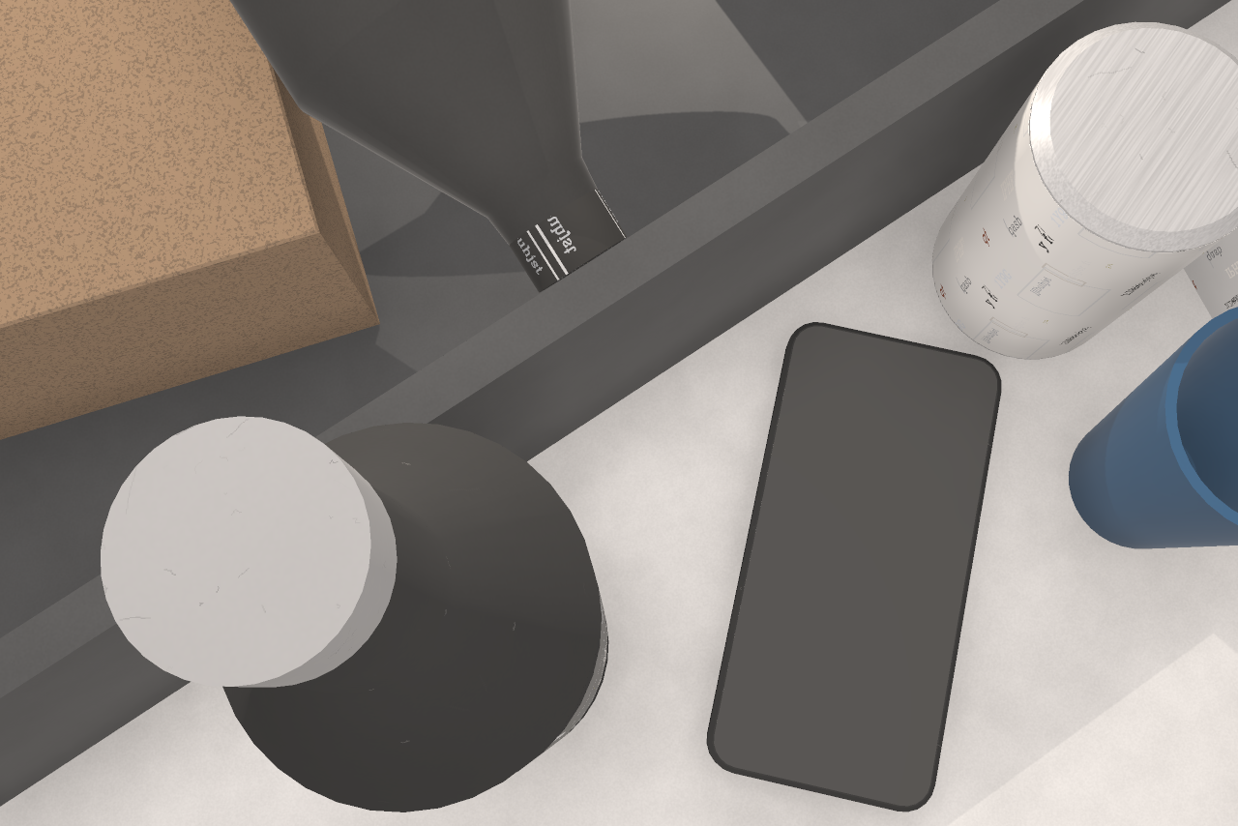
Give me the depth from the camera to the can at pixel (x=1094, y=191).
approx. 34.3 centimeters
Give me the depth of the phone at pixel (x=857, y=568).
approx. 43.6 centimeters
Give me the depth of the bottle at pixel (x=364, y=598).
approx. 14.6 centimeters
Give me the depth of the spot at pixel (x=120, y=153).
approx. 37.2 centimeters
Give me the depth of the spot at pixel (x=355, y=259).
approx. 44.3 centimeters
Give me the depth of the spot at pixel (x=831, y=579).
approx. 43.5 centimeters
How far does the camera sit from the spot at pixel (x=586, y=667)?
approx. 25.4 centimeters
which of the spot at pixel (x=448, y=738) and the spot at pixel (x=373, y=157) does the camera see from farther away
the spot at pixel (x=373, y=157)
